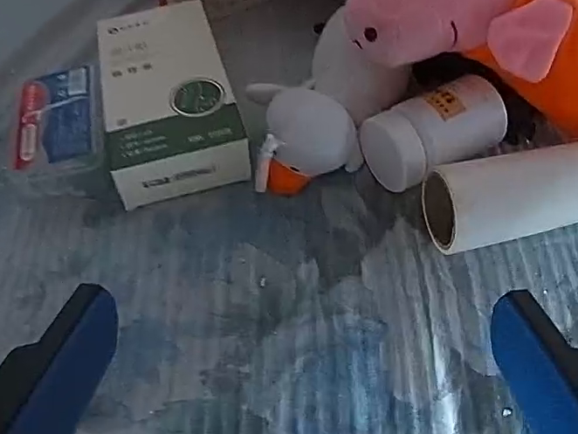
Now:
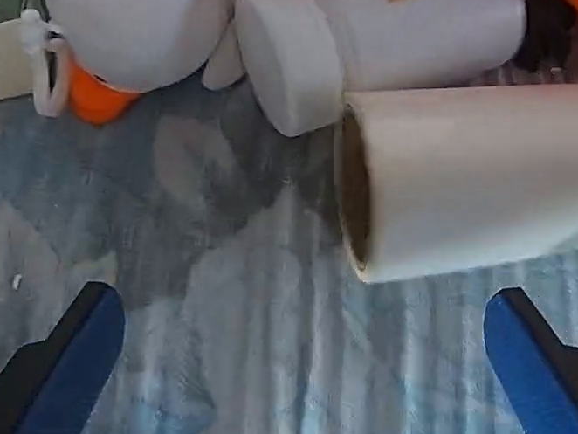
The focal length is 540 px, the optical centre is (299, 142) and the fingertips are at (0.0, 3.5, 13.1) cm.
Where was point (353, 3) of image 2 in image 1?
[427, 122]
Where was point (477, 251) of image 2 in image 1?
[499, 233]
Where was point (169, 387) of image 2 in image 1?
[364, 317]
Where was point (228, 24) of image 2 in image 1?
[357, 136]
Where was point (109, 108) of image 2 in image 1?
[296, 186]
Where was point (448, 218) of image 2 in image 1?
[485, 219]
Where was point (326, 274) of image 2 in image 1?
[427, 257]
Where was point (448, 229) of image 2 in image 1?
[485, 223]
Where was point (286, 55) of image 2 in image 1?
[402, 151]
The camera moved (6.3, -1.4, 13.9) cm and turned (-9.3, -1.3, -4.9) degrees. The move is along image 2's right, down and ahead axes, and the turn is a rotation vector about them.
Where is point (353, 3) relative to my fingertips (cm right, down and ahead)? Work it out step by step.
In image 1: (427, 122)
Lens distortion: too large to triangulate
Depth by eye ≈ 13.5 cm
Right of the camera = (x − centre x) × depth ÷ focal length = (353 − 299) × 13.5 ÷ 540 = 1.4 cm
Down from the camera = (y − centre y) × depth ÷ focal length = (3 − 142) × 13.5 ÷ 540 = -3.5 cm
Offset = (right, down, depth) − fingertips = (1.4, -3.5, 13.5) − (0.0, 3.5, 13.1) = (1.4, -7.0, 0.4) cm
Would the fingertips close on that exact spot? no
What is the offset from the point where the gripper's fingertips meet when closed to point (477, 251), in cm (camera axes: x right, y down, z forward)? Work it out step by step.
In image 1: (499, 233)
Lens distortion: significant, but it mostly cancels in the depth
Corrected for the turn = (499, 233) rotated by (9.3, 1.3, 4.9) degrees = (505, 162)
Parallax in y = 162 − 251 = -89 px
Pixels from centre = 162 − 142 = 20 px
Depth = (focal length × move down − pixels from centre × move ahead) ÷ parallax = (540 × (-1.4) − 20 × 13.9) ÷ (-89) = (-756 − 278) ÷ (-89) = -1034 ÷ (-89) = 11.6 cm
Right of the camera ≈ 4.0 cm
Down from the camera ≈ 2.5 cm
Offset = (right, down, depth) − fingertips = (4.0, 2.5, 11.6) − (0.0, 3.5, 13.1) = (4.0, -1.0, -1.5) cm
Would the fingertips close on that exact spot? maybe
